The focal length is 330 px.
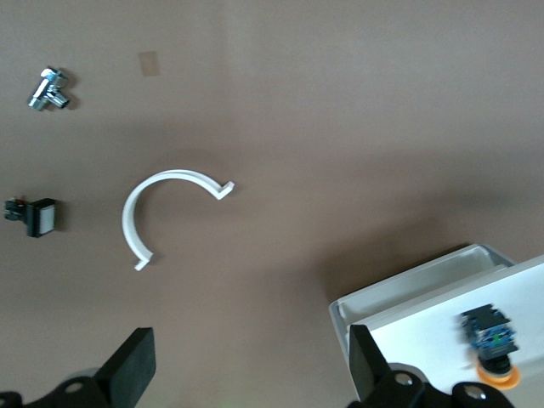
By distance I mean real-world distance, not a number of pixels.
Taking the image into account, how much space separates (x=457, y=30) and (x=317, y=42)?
0.189 metres

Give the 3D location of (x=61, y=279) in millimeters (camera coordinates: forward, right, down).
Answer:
(519, -339, 114)

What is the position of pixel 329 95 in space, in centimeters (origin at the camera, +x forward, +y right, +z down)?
(45.2, 7.5, -15.4)

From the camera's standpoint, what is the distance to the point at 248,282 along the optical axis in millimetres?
543

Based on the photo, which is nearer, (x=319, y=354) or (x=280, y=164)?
(x=280, y=164)

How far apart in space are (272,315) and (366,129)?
0.342 m

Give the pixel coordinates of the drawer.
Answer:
(416, 293)

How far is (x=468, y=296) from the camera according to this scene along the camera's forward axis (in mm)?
418

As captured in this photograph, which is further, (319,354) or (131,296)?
(319,354)

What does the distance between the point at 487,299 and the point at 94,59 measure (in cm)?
58.9

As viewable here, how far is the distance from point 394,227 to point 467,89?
0.224 meters

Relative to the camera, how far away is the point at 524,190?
20.39 inches

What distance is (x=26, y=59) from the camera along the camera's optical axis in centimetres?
41.3

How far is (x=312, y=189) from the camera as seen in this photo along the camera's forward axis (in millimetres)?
496

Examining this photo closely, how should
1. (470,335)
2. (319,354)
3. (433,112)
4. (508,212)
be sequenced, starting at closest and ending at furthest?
(470,335)
(433,112)
(508,212)
(319,354)

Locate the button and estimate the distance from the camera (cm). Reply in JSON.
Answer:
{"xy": [491, 340], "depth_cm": 40.8}

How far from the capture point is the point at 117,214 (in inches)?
19.28

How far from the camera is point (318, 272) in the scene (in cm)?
54.5

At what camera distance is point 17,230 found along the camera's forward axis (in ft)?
1.599
